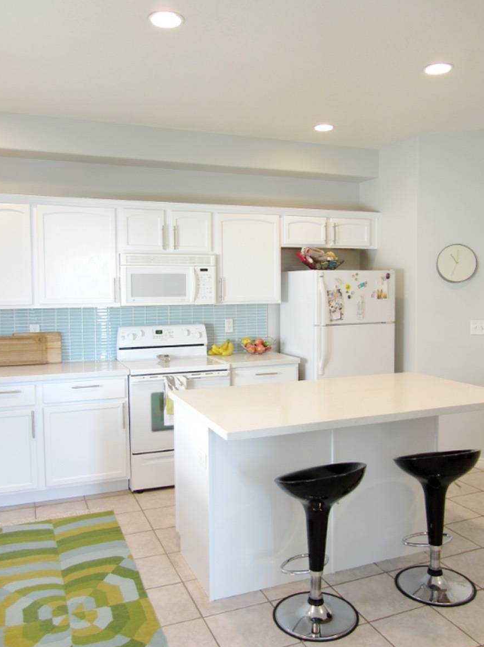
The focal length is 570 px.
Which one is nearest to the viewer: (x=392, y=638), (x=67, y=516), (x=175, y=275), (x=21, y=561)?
(x=392, y=638)

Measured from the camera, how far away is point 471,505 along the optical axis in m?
3.76

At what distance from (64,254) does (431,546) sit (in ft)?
9.77

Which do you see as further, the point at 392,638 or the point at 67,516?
the point at 67,516

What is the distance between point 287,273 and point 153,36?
8.19 feet

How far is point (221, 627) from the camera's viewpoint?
2.43m

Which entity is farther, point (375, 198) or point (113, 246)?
point (375, 198)

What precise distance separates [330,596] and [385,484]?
63 cm

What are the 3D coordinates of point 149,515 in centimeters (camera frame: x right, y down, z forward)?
(-59, 123, 364)

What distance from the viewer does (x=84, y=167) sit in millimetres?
4358

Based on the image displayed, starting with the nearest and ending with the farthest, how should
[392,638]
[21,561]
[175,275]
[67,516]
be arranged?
[392,638] < [21,561] < [67,516] < [175,275]

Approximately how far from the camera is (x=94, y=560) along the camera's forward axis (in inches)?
120

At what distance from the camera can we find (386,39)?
2.73m

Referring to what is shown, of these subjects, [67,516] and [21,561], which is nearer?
[21,561]

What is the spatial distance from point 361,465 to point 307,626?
28.2 inches

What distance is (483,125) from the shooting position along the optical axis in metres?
4.25

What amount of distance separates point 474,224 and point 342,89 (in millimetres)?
1764

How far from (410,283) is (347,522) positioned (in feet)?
7.60

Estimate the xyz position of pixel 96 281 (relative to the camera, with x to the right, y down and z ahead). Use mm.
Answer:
(-1058, -310, 4142)

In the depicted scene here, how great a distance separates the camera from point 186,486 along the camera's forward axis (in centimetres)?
295

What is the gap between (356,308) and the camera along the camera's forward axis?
4532 millimetres

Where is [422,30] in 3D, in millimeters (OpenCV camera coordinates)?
(836, -1361, 2631)

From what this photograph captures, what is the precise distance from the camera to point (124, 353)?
4.43 meters
